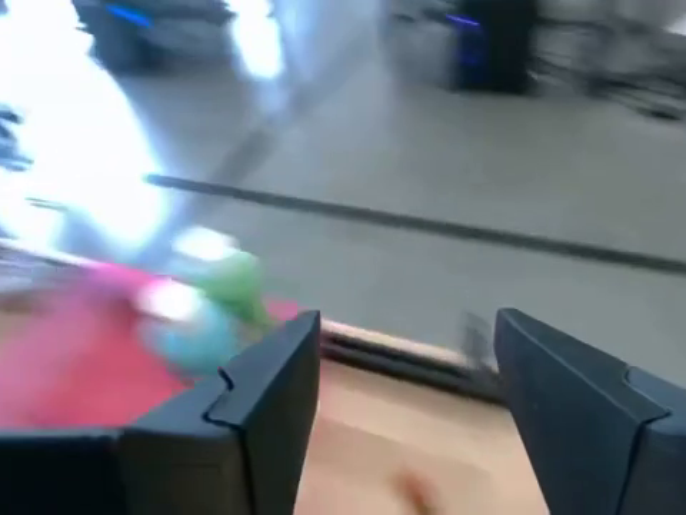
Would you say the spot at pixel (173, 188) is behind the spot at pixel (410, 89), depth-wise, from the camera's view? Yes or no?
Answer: No.
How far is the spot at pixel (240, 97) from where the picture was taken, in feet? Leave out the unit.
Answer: 9.3
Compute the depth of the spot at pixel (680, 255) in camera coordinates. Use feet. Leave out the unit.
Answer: 5.0
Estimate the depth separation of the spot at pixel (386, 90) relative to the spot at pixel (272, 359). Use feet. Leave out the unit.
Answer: 8.5
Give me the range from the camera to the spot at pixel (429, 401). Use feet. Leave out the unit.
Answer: 1.3
